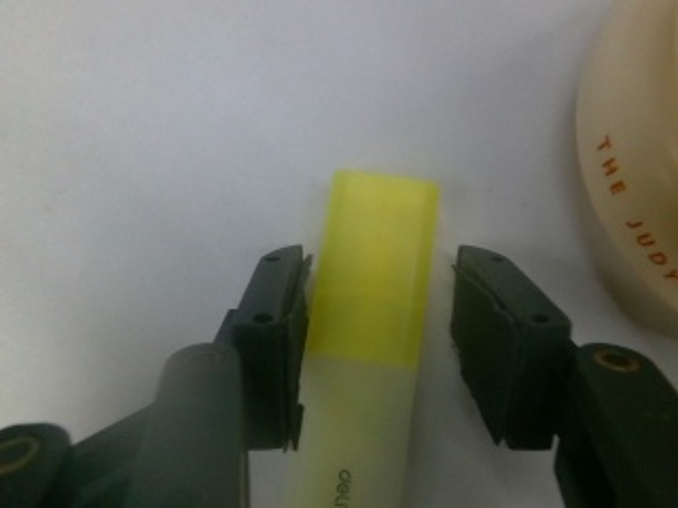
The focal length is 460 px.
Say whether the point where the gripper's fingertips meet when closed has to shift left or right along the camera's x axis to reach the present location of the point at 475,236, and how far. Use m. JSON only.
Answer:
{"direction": "right", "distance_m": 0.024}

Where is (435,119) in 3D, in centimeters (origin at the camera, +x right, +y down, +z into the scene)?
(2.4, -3.3, 11.4)

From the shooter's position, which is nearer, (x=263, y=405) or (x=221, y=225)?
(x=263, y=405)

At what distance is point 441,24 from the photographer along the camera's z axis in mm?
117

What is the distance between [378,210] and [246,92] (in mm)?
49

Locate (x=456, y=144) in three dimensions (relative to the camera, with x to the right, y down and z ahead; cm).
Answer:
(2.9, -2.7, 11.3)

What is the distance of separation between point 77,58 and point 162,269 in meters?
0.06

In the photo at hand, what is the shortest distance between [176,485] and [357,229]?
61mm

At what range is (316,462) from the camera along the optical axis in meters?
0.09

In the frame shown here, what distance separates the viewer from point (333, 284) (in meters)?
0.10

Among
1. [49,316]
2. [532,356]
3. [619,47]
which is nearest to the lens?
[532,356]

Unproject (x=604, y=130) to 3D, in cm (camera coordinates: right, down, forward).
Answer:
(5.3, -2.5, 9.2)

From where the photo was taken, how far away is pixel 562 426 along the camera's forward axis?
7.0 cm

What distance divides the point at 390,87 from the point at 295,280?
56 mm

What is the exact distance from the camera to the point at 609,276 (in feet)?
0.36

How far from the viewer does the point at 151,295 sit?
112mm

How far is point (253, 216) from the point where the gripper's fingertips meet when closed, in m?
0.03

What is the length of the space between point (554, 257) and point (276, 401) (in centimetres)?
7.6

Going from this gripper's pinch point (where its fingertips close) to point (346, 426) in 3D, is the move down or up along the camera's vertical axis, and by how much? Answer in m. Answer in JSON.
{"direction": "down", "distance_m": 0.028}

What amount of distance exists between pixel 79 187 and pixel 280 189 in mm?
51

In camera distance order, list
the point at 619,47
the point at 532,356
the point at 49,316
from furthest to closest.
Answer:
the point at 49,316
the point at 619,47
the point at 532,356

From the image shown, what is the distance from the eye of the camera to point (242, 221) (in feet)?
0.37

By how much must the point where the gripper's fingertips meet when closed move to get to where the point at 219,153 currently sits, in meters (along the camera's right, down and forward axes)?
(-0.038, -0.031, 0.002)

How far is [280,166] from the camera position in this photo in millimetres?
114

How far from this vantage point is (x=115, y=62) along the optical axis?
0.385 feet

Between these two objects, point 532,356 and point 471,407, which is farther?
point 471,407

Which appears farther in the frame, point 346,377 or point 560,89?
point 560,89
